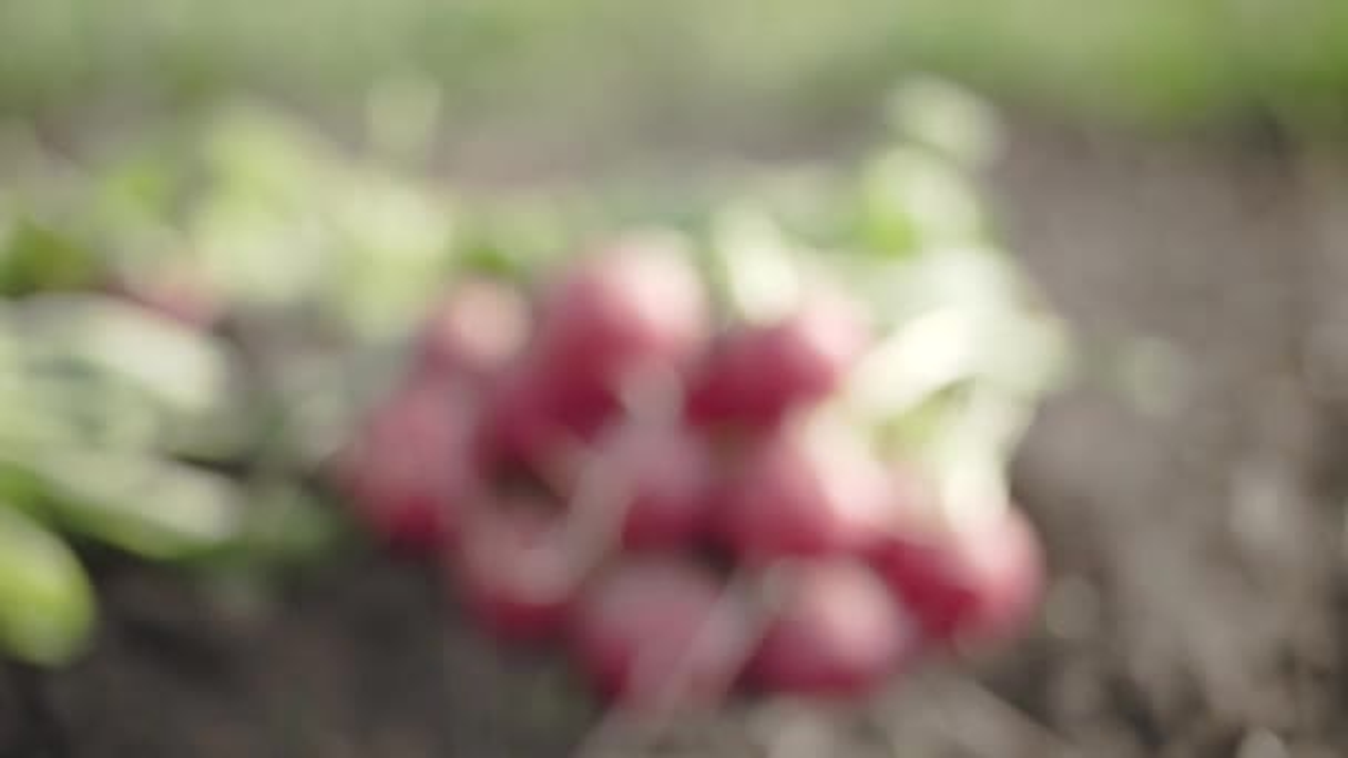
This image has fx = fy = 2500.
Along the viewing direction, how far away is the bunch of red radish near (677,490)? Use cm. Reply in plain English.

The distance between the lens and the bunch of red radish near (677,490) is 46.8 cm.

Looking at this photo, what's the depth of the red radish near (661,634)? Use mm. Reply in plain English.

The range from the camera to the red radish near (661,634) is 461 mm.

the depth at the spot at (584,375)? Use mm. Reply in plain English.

Seen from the camera, the spot at (584,375) lies at a depth of 483 mm.

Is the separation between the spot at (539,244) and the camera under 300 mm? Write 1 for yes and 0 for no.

0

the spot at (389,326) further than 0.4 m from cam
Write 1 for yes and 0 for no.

1

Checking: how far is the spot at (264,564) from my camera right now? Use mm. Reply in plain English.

The estimated depth of the spot at (264,564) from the camera is 483 mm.

